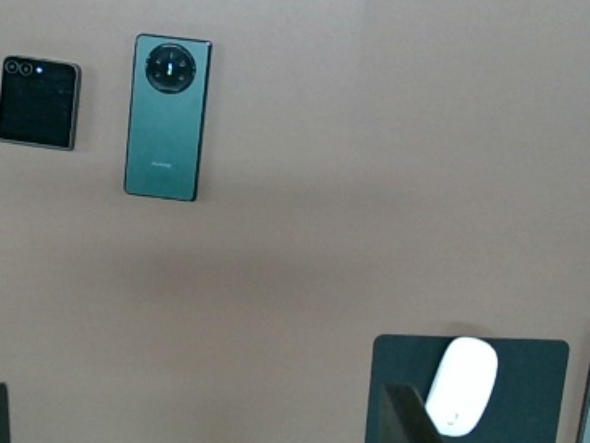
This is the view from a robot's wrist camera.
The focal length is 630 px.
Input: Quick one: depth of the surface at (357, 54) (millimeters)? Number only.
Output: 594
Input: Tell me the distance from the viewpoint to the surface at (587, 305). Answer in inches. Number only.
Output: 27.2
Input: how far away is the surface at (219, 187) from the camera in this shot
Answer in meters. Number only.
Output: 0.620
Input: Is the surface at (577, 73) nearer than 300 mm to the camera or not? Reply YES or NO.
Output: NO
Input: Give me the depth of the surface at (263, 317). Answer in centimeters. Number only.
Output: 66.3
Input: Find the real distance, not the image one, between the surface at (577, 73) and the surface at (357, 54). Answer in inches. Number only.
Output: 8.4
